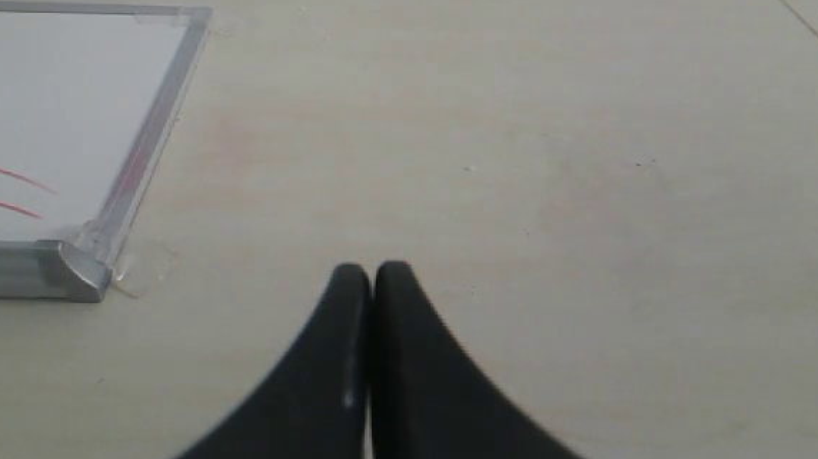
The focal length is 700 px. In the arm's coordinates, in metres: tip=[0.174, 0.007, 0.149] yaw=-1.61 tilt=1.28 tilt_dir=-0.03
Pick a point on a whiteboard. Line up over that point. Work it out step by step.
Whiteboard: at (52, 126)
Where the gripper would land: below the picture
Offset right in the picture ≈ -0.194 m
Offset up in the picture ≈ 0.263 m
Picture right, in the arm's axes = (cos(yaw), sin(yaw)) = (cos(-1.61), sin(-1.61)) = (-0.039, -0.999)
Picture up, in the arm's axes = (-sin(yaw), cos(yaw)) = (0.999, -0.039)
Move = offset right × picture right + offset up × picture up = -0.194 × (-0.039, -0.999) + 0.263 × (0.999, -0.039) = (0.270, 0.184) m
Goal = tip + move = (0.174, 0.007) + (0.270, 0.184) = (0.444, 0.191) m
Length of the move = √(0.270² + 0.184²) = 0.327 m
Lined up to begin with (within 0.02 m)? 0.327 ≥ 0.02, so no
